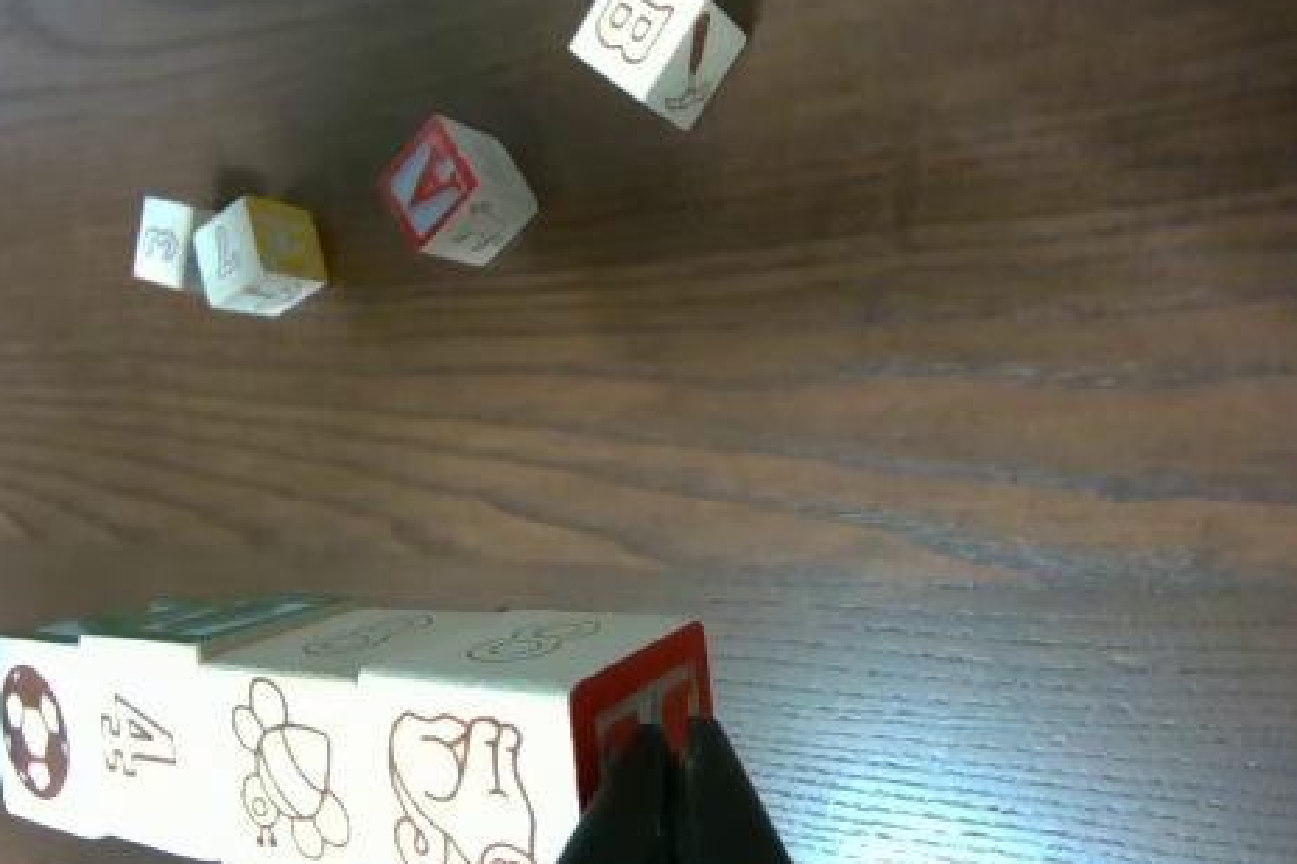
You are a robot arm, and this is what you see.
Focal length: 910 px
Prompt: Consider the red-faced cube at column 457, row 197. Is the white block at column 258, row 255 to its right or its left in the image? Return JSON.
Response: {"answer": "left"}

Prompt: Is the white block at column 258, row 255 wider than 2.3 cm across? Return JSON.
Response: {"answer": true}

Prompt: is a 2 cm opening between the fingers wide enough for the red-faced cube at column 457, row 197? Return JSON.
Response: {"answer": false}

